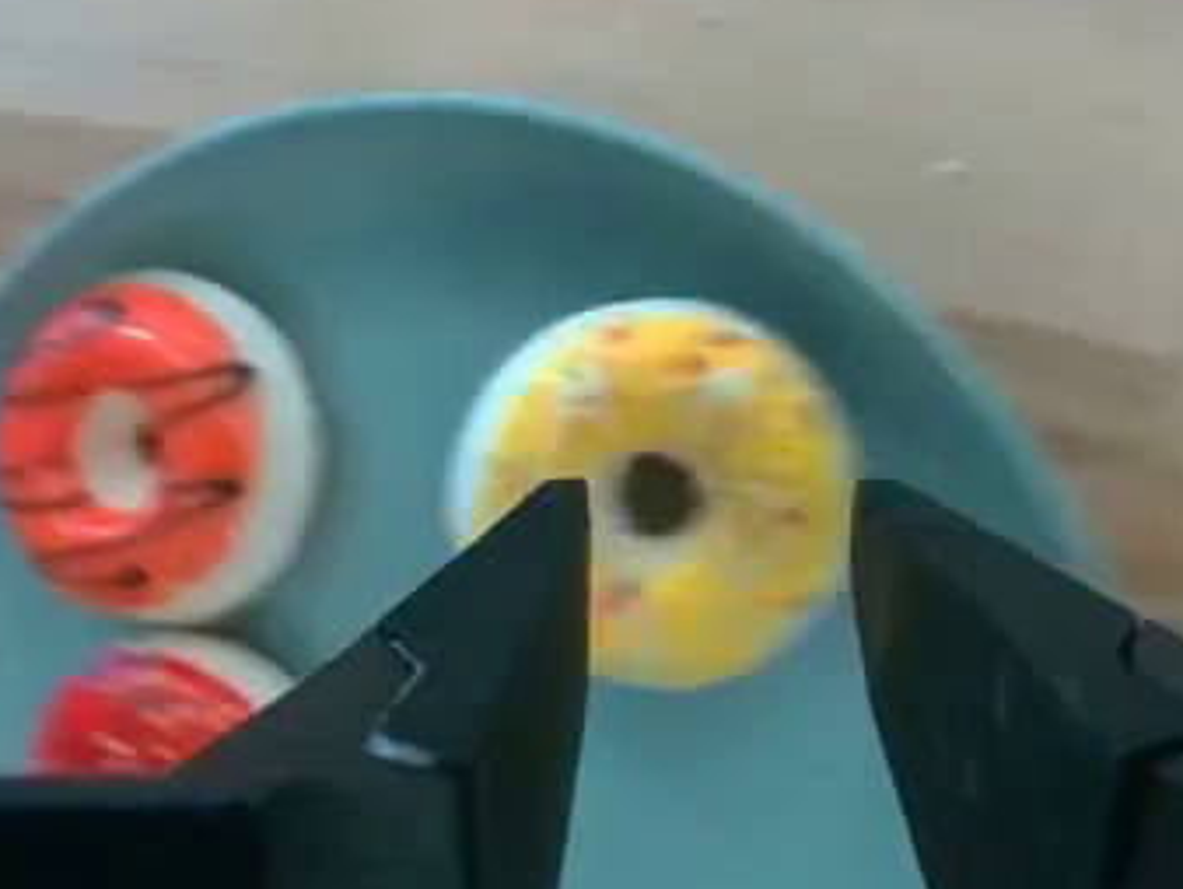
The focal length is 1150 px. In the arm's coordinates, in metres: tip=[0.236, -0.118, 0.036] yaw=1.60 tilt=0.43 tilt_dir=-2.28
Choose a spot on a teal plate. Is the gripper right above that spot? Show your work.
Teal plate: pixel (418, 218)
Where the gripper would land: (794, 492)
Offset right in the image ≈ -0.055 m
Offset up in the image ≈ 0.033 m
Image right, in the arm's axes = (cos(yaw), sin(yaw)) = (cos(1.60), sin(1.60)) = (-0.029, 1.000)
Image up, in the arm's axes = (-sin(yaw), cos(yaw)) = (-1.000, -0.029)
Move = offset right · image right + offset up · image up = -0.055 · (-0.029, 1.000) + 0.033 · (-1.000, -0.029) = (-0.031, -0.056) m
Target = tip + move = (0.236, -0.118) + (-0.031, -0.056) = (0.205, -0.174) m
Length of the move = √((-0.031)² + (-0.056)²) = 0.064 m
Lined up (within 0.02 m)? 0.064 ≥ 0.02, so no
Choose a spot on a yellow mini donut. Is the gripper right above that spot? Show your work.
Yellow mini donut: pixel (659, 404)
Where the gripper would land: (794, 492)
Offset right in the image ≈ -0.016 m
Offset up in the image ≈ 0.010 m
Image right, in the arm's axes = (cos(yaw), sin(yaw)) = (cos(1.60), sin(1.60)) = (-0.029, 1.000)
Image up, in the arm's axes = (-sin(yaw), cos(yaw)) = (-1.000, -0.029)
Move = offset right · image right + offset up · image up = -0.016 · (-0.029, 1.000) + 0.010 · (-1.000, -0.029) = (-0.010, -0.016) m
Target = tip + move = (0.236, -0.118) + (-0.010, -0.016) = (0.226, -0.134) m
Length of the move = √((-0.010)² + (-0.016)²) = 0.019 m
Lined up (within 0.02 m)? 0.019 < 0.02, so yes
